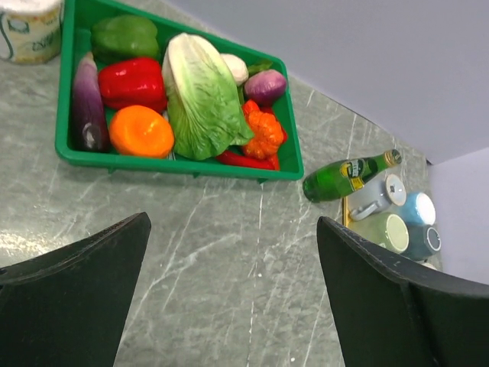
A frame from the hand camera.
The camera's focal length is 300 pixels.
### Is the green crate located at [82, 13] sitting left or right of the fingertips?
Left.

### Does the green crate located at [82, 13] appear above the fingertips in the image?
Yes.

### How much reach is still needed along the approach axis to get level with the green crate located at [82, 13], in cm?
~35.9 cm.

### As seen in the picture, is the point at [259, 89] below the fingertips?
No.

